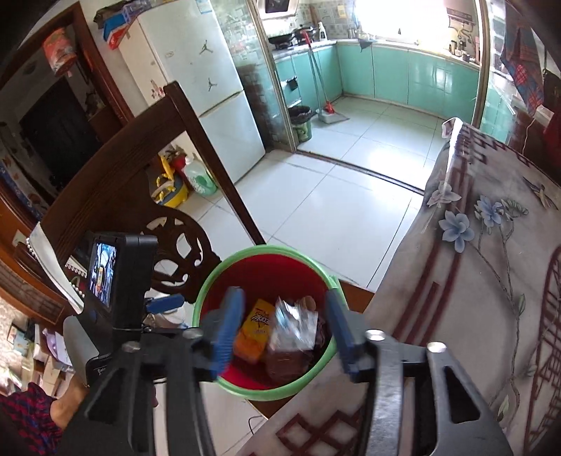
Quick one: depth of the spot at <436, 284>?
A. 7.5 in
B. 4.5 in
A.
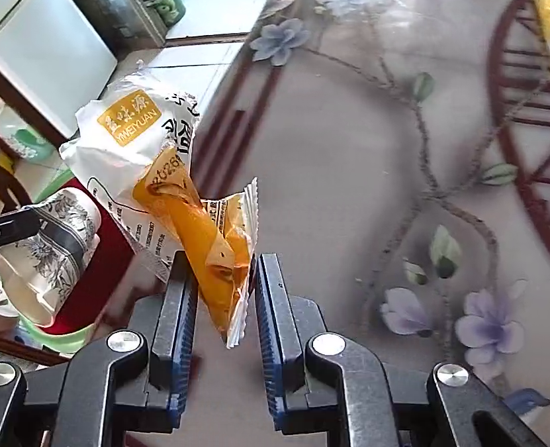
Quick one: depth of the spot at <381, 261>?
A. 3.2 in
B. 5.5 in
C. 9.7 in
C.
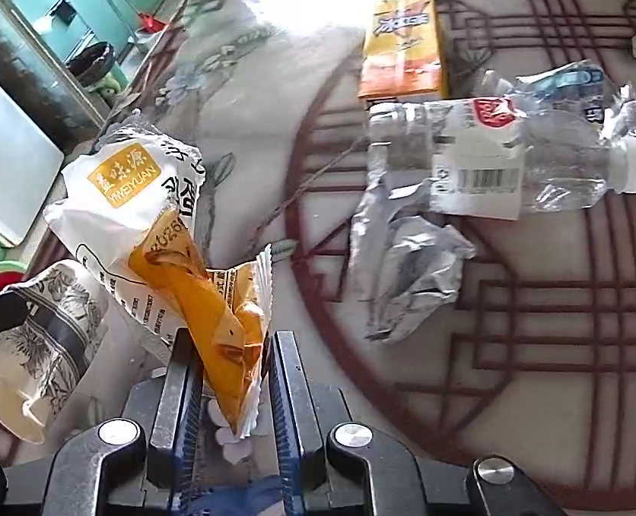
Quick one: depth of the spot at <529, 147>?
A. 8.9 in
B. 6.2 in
A.
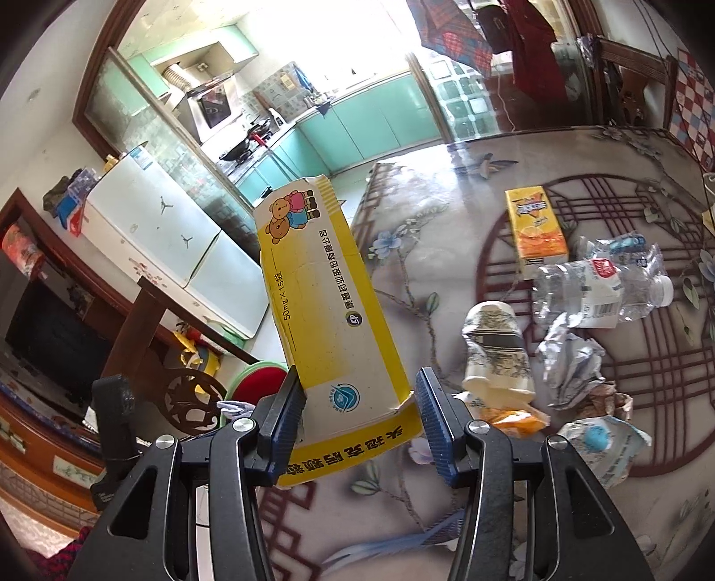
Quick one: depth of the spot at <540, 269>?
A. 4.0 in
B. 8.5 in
B.
